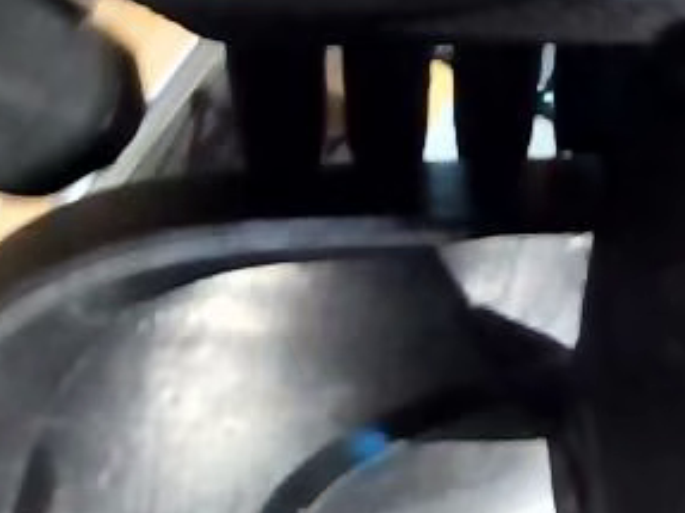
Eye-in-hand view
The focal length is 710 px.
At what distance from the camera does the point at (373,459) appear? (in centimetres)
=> 10.6 cm
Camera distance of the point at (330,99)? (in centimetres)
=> 9.5 cm
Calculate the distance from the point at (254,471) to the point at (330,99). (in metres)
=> 0.053 m
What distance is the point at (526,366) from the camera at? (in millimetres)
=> 98 mm
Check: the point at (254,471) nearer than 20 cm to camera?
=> yes
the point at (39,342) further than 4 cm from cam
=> yes
